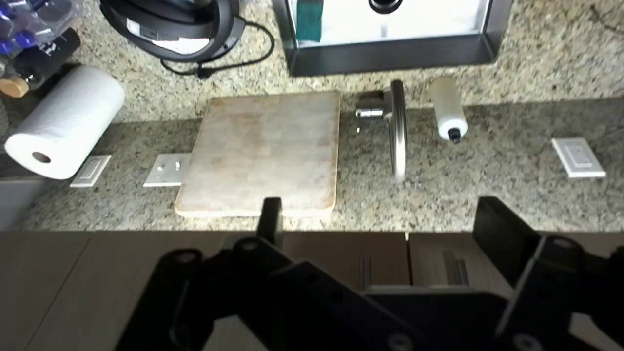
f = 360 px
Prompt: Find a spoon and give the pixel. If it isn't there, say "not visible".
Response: not visible

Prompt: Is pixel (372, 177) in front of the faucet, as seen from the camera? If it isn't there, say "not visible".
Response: no

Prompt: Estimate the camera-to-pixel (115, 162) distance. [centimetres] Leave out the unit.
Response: 103.9

